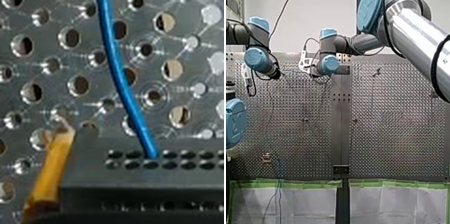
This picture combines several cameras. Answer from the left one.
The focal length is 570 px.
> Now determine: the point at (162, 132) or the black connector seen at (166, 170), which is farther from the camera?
Looks like the point at (162, 132).
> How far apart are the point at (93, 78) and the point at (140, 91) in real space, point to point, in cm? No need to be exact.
2 cm
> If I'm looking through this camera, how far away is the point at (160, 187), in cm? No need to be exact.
I'd say 10 cm.
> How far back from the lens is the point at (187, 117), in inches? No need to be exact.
It's roughly 10 in from the lens.
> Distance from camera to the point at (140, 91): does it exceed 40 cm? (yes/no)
No.
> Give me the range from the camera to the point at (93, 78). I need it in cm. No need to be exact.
The depth is 25 cm.
